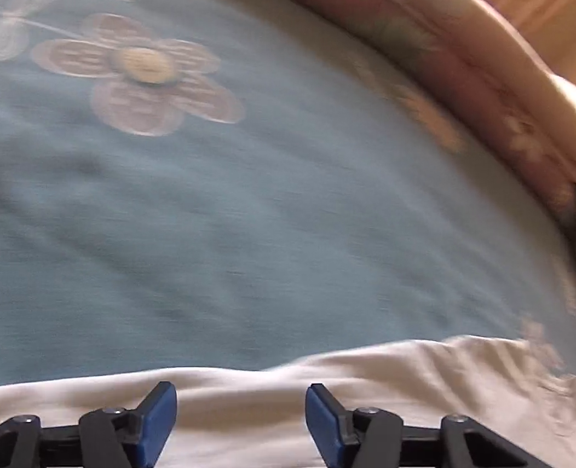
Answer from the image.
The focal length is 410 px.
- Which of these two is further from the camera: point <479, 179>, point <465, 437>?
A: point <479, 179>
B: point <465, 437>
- A
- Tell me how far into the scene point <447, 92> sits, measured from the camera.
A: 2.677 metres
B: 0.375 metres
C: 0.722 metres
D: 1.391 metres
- C
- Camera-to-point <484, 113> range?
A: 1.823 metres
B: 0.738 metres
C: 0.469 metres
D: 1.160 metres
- B
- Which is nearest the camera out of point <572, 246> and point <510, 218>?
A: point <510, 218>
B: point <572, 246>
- A
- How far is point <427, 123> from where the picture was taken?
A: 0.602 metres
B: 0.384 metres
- A
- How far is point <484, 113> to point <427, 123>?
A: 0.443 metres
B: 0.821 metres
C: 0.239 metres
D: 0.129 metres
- C
